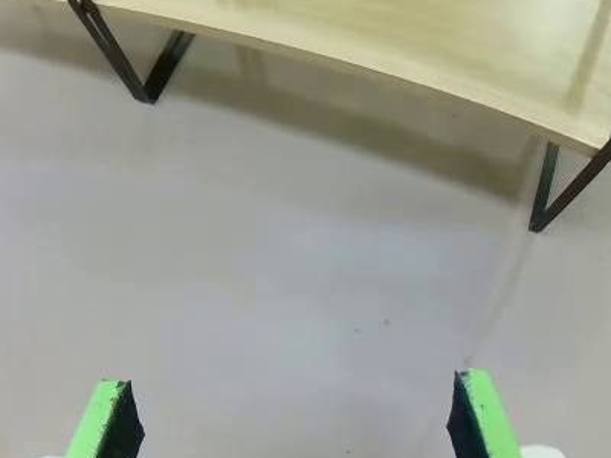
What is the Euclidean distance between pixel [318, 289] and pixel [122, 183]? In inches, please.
8.5
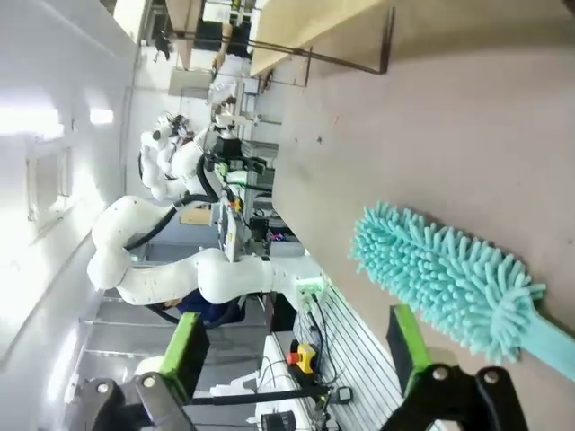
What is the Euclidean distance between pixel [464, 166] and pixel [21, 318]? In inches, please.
120.9
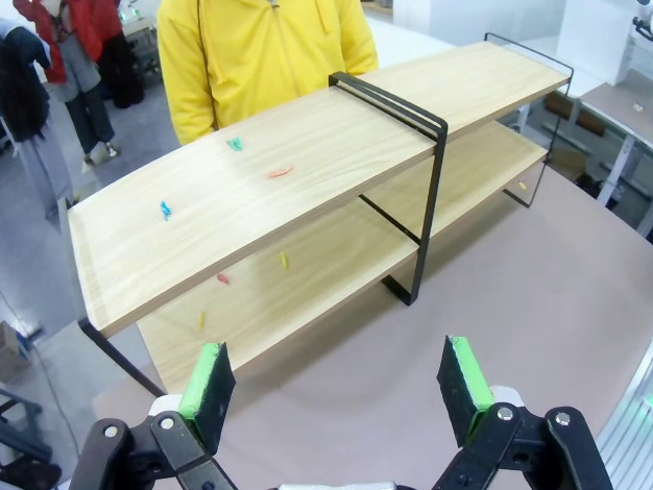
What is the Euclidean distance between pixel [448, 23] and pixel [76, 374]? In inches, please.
101.3
